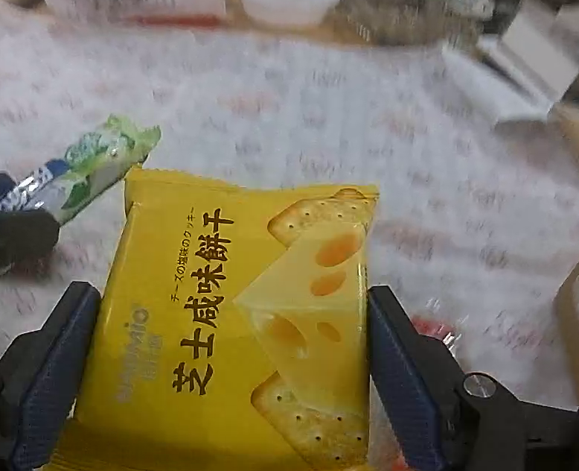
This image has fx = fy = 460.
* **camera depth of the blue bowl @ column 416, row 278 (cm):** No blue bowl in view
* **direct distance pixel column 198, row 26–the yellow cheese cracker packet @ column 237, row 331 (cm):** 48
